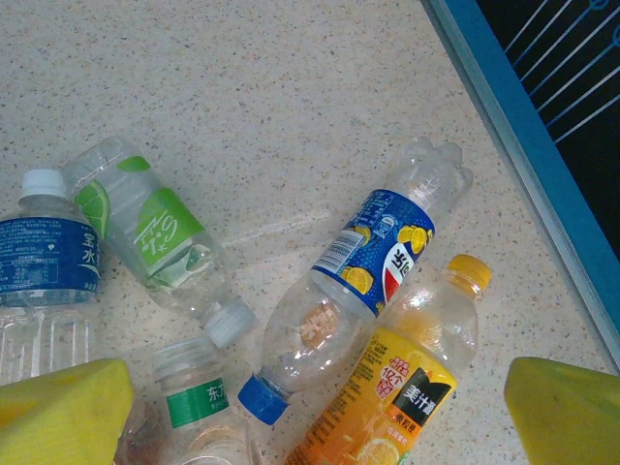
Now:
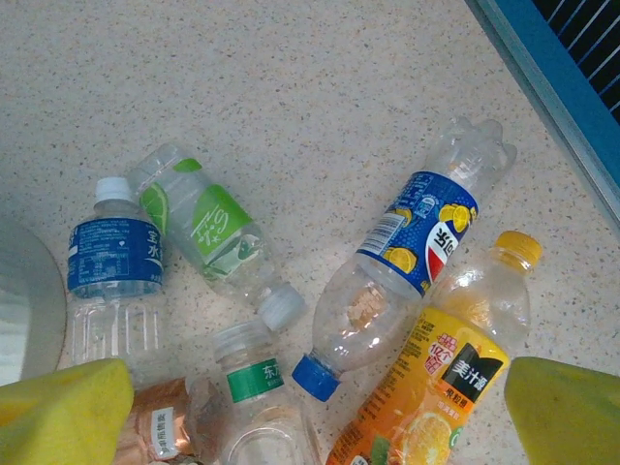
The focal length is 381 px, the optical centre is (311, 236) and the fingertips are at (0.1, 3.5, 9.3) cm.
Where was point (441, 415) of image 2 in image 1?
[390, 440]
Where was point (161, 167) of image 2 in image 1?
[103, 163]
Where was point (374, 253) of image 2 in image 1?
[331, 271]
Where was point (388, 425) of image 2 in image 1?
[337, 452]
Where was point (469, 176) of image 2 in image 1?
[428, 198]
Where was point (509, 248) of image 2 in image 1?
[461, 272]
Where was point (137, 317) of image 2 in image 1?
[65, 327]
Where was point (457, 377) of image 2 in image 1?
[407, 402]
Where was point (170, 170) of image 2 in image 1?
[113, 167]
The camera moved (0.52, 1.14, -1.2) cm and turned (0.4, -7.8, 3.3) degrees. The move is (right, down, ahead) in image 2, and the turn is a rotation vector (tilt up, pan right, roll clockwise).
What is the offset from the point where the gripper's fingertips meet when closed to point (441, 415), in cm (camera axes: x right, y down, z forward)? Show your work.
In image 1: (390, 440)
Lens distortion: small
Without the rotation = (390, 440) rotated by (-0.4, 7.8, -3.3) degrees = (459, 445)
Parallax in y = 445 − 415 = 30 px
Pixels from centre = 445 − 236 = 209 px
Depth = (focal length × move down − pixels from centre × move ahead) / parallax = (381 × 1.14 − 209 × (-1.2)) / 30 = (434.34 − (-250.8)) / 30 = 685.14 / 30 = 22.8 cm
Right of the camera = (x − centre x) × depth / focal length = (441 − 311) × 22.8 / 381 = 7.8 cm
Down from the camera = (y − centre y) × depth / focal length = (415 − 236) × 22.8 / 381 = 10.7 cm
From the fingertips = (right, down, depth) − fingertips = (7.8, 10.7, 22.8) − (0.1, 3.5, 9.3) = (7.7, 7.2, 13.5) cm
Is that point where the fingertips would close? no
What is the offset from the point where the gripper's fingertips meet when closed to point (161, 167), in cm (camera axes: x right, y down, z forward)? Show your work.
In image 1: (103, 163)
Lens distortion: small
Without the rotation = (103, 163) rotated by (-0.4, 7.8, -3.3) degrees = (163, 180)
Parallax in y = 180 − 167 = 13 px
Pixels from centre = 180 − 236 = -56 px
Depth = (focal length × move down − pixels from centre × move ahead) / parallax = (381 × 1.14 − (-56) × (-1.2)) / 13 = (434.34 − 67.2) / 13 = 367.14 / 13 = 28.2 cm
Right of the camera = (x − centre x) × depth / focal length = (161 − 311) × 28.2 / 381 = -11.1 cm
Down from the camera = (y − centre y) × depth / focal length = (167 − 236) × 28.2 / 381 = -5.1 cm
From the fingertips = (right, down, depth) − fingertips = (-11.1, -5.1, 28.2) − (0.1, 3.5, 9.3) = (-11.2, -8.6, 18.9) cm
Is that point where the fingertips would close? no
